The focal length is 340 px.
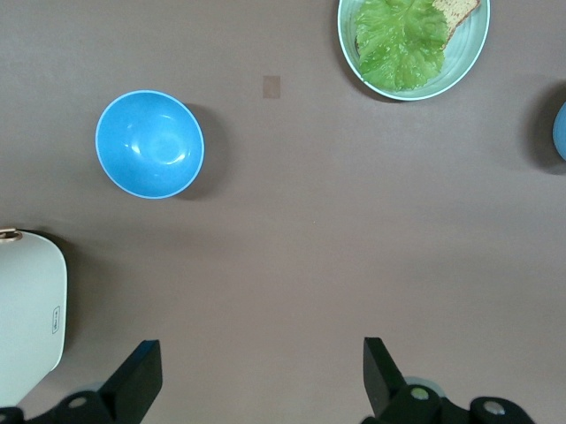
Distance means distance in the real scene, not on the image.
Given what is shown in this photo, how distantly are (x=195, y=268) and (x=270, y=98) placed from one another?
0.276 meters

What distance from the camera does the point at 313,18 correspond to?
452 mm

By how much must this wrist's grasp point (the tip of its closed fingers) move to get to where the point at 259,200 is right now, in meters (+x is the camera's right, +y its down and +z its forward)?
(-0.028, -0.085, 0.342)

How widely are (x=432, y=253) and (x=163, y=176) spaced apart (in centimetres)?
42.3

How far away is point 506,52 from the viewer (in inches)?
18.63

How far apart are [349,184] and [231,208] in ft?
0.586

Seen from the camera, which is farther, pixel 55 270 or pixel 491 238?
pixel 491 238

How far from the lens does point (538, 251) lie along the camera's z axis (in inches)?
21.44

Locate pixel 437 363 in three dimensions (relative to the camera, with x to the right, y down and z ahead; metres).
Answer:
(0.261, 0.254, 0.585)

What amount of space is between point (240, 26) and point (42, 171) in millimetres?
344

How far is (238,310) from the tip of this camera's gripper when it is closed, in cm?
39.7

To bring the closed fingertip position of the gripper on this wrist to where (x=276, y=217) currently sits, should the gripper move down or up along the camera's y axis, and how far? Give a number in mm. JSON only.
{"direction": "up", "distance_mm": 59}

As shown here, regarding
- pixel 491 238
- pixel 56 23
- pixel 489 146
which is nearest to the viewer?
pixel 56 23

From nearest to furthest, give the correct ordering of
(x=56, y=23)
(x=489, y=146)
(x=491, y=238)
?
1. (x=56, y=23)
2. (x=489, y=146)
3. (x=491, y=238)

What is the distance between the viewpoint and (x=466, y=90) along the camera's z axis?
0.482 m

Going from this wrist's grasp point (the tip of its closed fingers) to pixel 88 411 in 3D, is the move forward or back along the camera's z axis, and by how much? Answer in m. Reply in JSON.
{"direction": "back", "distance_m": 0.066}

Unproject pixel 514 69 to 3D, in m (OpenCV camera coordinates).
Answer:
(0.322, -0.207, 0.479)

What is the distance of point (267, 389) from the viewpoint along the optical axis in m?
0.583

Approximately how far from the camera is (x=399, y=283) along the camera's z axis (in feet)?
1.795

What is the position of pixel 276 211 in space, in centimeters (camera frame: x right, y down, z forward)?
(-1.4, -0.6, 51.1)

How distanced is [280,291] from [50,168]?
1.250 ft

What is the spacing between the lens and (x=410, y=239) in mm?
531

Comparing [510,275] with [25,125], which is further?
[510,275]

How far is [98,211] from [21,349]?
19.6 cm

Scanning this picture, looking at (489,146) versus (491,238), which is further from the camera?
(491,238)

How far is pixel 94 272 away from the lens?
521 millimetres

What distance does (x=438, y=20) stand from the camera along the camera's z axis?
0.411 m
